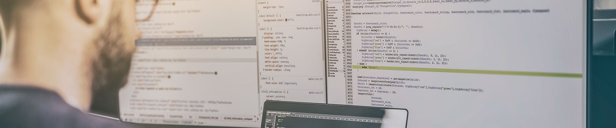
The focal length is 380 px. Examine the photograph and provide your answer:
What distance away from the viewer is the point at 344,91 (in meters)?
1.10

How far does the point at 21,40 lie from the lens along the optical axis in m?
1.36

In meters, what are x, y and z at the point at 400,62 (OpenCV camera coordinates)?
(0.25, 0.00, 1.02)

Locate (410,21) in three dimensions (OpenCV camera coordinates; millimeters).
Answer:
(268, -111, 994)

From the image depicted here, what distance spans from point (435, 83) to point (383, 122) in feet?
0.57

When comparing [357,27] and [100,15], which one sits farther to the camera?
[100,15]

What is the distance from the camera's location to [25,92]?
4.60 ft

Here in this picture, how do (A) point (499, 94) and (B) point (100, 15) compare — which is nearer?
(A) point (499, 94)

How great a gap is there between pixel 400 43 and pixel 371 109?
0.65ft

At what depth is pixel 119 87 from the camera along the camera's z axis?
1.28m

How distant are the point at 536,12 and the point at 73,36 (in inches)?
54.6

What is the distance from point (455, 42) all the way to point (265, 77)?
0.55 meters

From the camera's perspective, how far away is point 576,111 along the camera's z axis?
2.87ft

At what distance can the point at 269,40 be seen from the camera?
1141mm

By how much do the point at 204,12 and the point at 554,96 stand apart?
0.97 metres

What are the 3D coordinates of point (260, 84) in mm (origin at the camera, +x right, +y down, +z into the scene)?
(-148, 63, 1172)

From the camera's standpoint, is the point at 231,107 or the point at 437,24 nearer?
the point at 437,24

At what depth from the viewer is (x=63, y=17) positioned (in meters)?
1.30

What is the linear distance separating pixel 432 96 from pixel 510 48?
0.71 ft

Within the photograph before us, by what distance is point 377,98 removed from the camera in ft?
3.50

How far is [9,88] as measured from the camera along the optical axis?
1.42 meters
